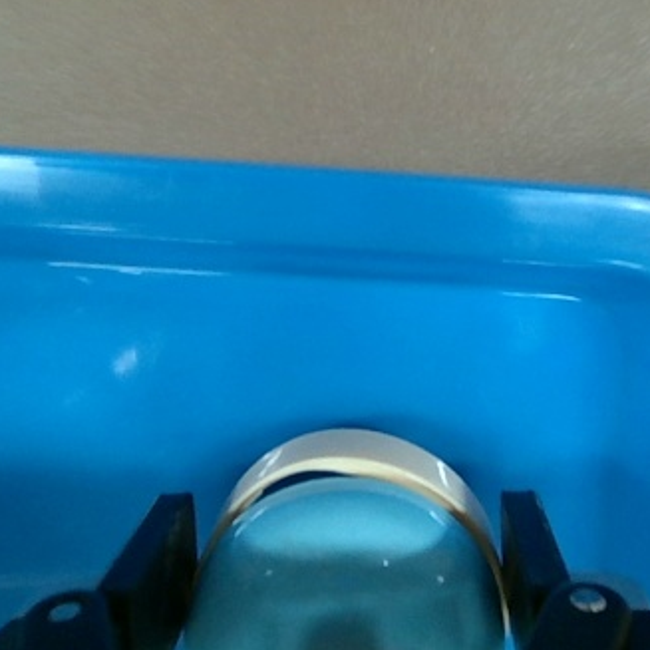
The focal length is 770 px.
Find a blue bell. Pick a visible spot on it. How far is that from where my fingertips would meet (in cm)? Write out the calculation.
Where the fingertips would meet: at (345, 523), depth ≈ 16.4 cm
Blue bell: at (348, 591), depth ≈ 12.6 cm
Forward = object depth - fingertip depth = 12.6 - 16.4 = -3.8 cm
Right of the fingertips ≈ 0.3 cm
Down from the fingertips ≈ -0.3 cm
Straight-line distance = √(forward² + right² + down²) = √((-3.8)² + 0.3² + (-0.3)²) = 3.8 cm
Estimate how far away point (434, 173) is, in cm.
16.4
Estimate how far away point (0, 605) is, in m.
0.175
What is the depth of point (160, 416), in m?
0.169
